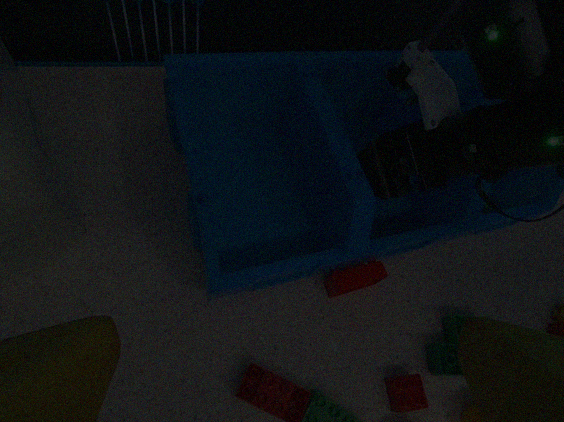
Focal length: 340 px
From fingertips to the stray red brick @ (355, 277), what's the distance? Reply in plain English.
I'd put it at 29.3 cm.
